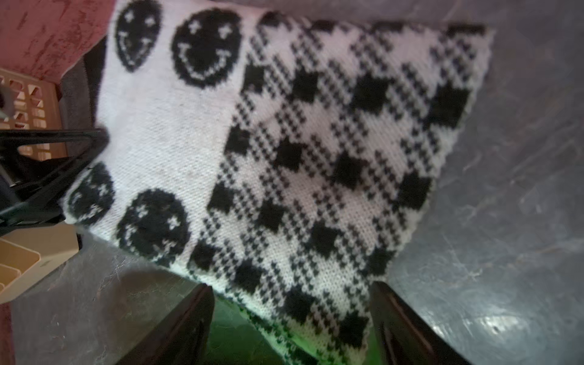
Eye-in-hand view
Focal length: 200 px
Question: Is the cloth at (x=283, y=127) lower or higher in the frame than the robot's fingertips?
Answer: higher

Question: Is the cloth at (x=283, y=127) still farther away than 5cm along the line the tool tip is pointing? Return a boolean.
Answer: true

